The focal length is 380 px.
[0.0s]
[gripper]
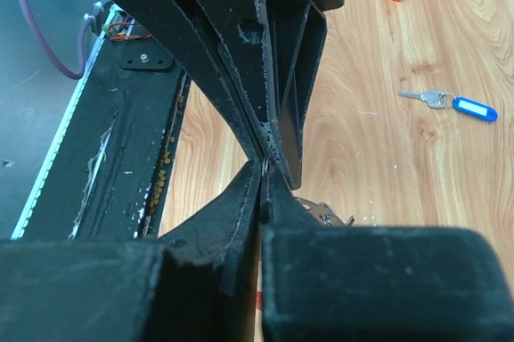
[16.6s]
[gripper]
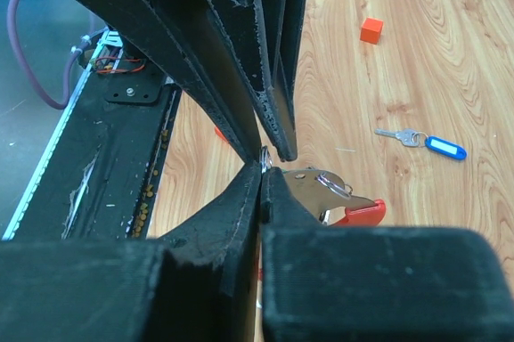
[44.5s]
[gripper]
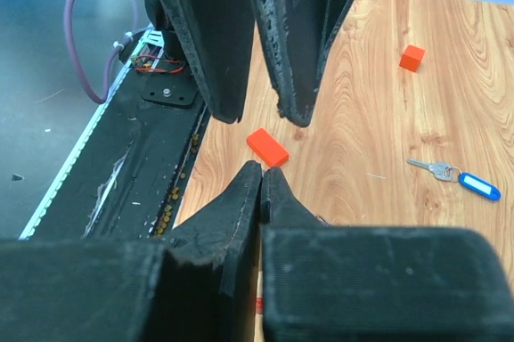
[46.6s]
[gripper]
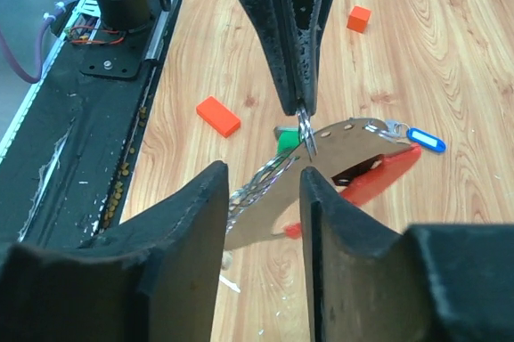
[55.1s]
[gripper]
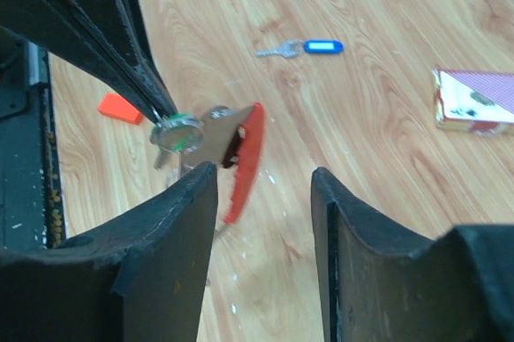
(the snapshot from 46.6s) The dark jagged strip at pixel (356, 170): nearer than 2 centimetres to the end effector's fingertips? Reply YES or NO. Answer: NO
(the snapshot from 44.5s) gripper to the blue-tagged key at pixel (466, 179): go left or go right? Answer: right
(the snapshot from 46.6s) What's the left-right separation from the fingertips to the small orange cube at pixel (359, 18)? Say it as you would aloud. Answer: twelve centimetres right
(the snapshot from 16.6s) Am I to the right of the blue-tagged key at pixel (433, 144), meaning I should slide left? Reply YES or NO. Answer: NO
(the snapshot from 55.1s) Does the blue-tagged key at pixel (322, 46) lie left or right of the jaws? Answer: right
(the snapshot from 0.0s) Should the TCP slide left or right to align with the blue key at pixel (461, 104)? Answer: right
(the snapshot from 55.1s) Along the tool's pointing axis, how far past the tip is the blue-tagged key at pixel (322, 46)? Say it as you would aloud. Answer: twenty-nine centimetres
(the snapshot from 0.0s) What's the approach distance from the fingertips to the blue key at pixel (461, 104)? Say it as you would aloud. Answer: twenty-one centimetres
